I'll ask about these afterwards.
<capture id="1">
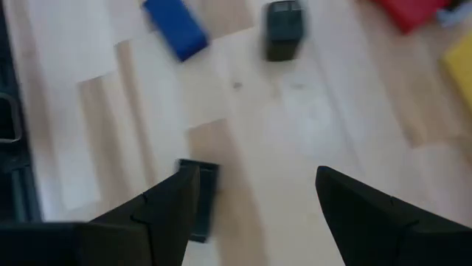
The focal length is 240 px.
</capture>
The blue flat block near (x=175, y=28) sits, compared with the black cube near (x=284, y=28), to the left in the photo.
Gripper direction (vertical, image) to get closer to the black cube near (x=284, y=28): up.
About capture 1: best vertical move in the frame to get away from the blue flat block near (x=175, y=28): down
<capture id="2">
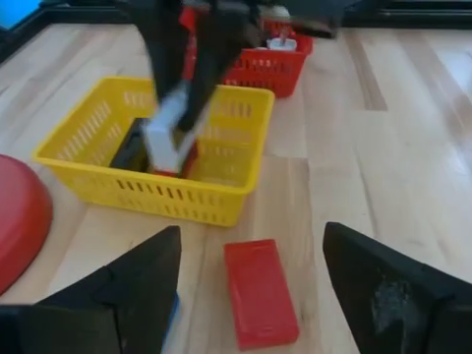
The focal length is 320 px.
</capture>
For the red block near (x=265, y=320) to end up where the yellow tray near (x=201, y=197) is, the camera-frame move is 0.038 m left, 0.066 m up and 0.031 m forward.
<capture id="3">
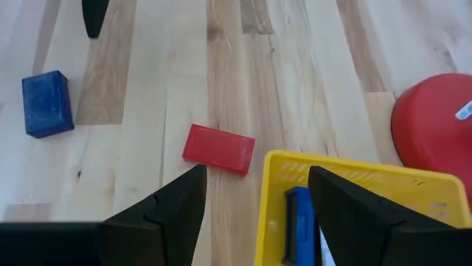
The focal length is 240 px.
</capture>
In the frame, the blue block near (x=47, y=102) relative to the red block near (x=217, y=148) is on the left.
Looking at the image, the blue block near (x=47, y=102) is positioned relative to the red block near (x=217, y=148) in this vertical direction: up.
